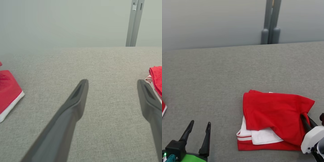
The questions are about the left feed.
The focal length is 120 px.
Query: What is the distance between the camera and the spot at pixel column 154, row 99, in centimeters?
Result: 7.5 cm
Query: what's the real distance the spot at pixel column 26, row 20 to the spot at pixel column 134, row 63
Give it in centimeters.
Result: 61.9 cm
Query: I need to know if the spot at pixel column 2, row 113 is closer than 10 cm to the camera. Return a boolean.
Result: false
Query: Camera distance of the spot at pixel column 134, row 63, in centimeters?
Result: 32.5 cm
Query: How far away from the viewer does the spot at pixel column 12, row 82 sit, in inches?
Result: 10.0 in
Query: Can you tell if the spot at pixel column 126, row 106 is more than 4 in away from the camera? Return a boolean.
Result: true
